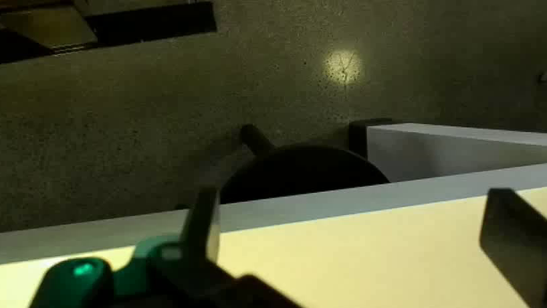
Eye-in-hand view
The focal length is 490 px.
Q1. If I'm looking through this camera, how far away is the black stool at [303, 175] in meters? Reply in plain English.
A1. The black stool at [303, 175] sits about 0.88m away.

Q2. How far is the surface at [27, 213] located from the black stool at [303, 175] in meters? Reply in plain English.
A2. Best guess: 0.78m.

Q3. Work out whether the surface at [309, 217] or the surface at [438, 42] is the more distant one. Reply in plain English.
A3. The surface at [438, 42] is farther.

